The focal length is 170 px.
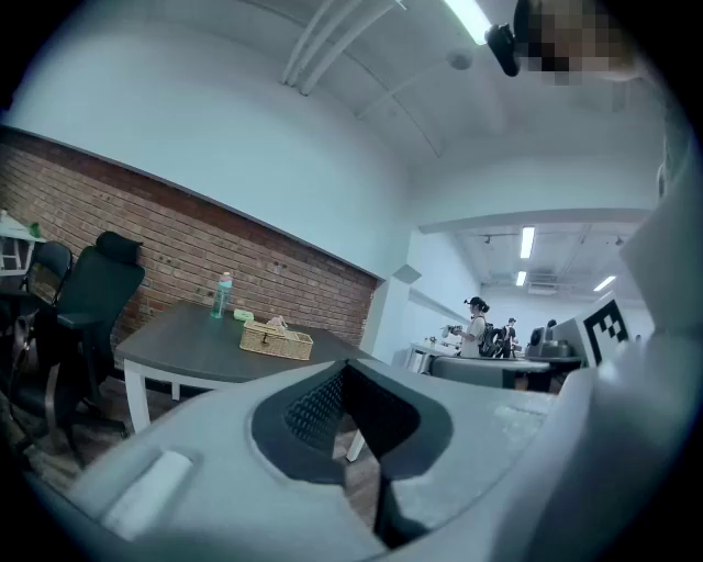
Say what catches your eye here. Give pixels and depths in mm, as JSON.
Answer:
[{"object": "wicker box", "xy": [276, 339], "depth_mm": 644}]

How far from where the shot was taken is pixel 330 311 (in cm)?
156.2

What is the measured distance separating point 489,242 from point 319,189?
346.3 centimetres

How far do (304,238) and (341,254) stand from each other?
0.355 metres

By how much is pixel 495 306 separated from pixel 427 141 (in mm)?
5256

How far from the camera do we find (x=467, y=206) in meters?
1.478

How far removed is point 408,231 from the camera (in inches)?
71.15

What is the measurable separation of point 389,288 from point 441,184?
1.475 meters

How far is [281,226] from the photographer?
43.85 inches

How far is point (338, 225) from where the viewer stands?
4.667 ft

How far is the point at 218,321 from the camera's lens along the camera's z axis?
2.503 feet

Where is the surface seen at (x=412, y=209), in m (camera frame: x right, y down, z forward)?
(0.796, -0.902, 1.966)

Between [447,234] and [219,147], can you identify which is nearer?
[219,147]

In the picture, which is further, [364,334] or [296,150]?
[364,334]

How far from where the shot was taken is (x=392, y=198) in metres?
1.885

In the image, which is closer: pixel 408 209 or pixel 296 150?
pixel 296 150

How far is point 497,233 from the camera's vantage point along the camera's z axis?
8.706 feet

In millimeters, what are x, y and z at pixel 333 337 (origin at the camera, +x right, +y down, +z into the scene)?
(-140, 481, 1312)
